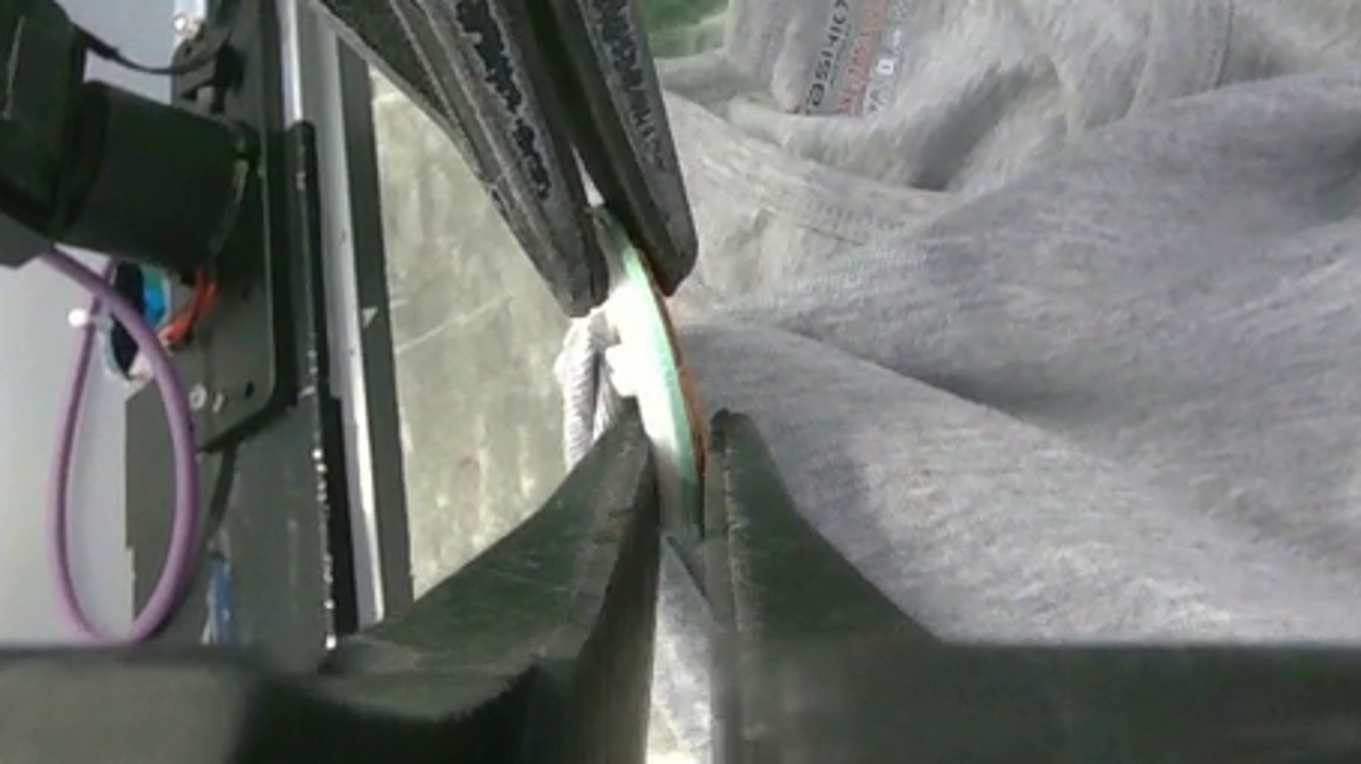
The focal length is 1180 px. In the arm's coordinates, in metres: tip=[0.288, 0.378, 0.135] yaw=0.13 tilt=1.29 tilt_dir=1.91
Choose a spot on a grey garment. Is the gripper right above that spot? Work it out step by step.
Grey garment: at (1170, 115)
Spot straight below the gripper: (682, 436)
Error right in the picture ≈ 0.044 m
Error up in the picture ≈ 0.064 m
Picture right, in the arm's axes = (cos(yaw), sin(yaw)) = (cos(0.13), sin(0.13)) = (0.992, 0.130)
Picture up, in the arm's axes = (-sin(yaw), cos(yaw)) = (-0.130, 0.992)
Move = error right × picture right + error up × picture up = 0.044 × (0.992, 0.130) + 0.064 × (-0.130, 0.992) = (0.035, 0.069) m
New position = tip + move = (0.288, 0.378) + (0.035, 0.069) = (0.323, 0.447) m
Length of the move = √(0.035² + 0.069²) = 0.077 m
Lined up (within 0.02 m)? 0.077 ≥ 0.02, so no
